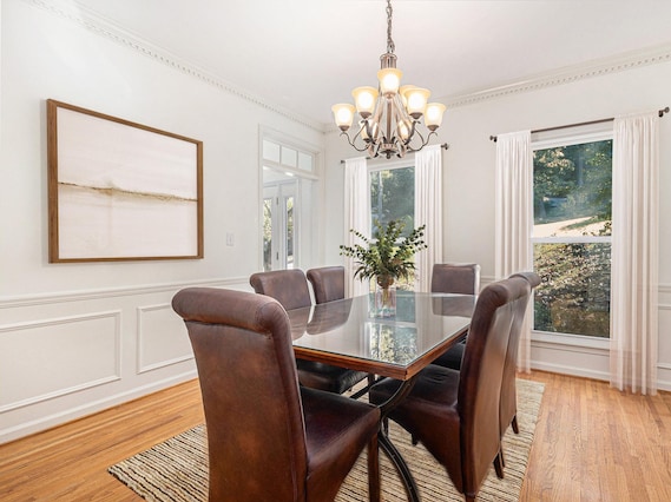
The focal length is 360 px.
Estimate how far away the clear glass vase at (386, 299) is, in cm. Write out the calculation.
Opposite edges: (378, 285), (378, 318)
Real size ≈ 21.3 cm
Size in the image = 318 - 285 = 33 px
Depth = focal length * real size / size in the image = 360 * 21.3 / 33 = 232.4 cm
